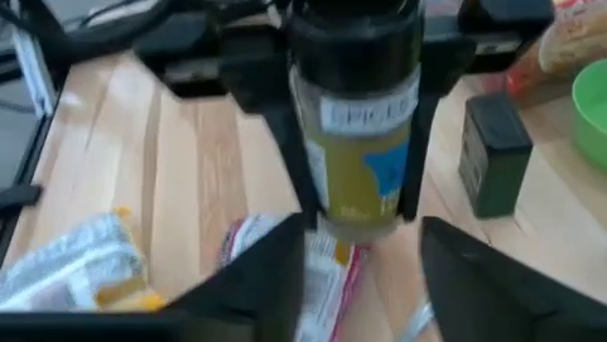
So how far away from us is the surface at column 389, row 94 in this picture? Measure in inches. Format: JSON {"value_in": 5.2}
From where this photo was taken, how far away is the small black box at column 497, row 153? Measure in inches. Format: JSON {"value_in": 10.3}
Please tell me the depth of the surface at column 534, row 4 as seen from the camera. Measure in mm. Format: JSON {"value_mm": 165}
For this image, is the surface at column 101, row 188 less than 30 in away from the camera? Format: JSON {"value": true}
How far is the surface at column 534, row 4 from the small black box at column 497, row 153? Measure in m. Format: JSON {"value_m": 0.118}
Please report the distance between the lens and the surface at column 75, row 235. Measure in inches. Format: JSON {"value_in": 13.5}
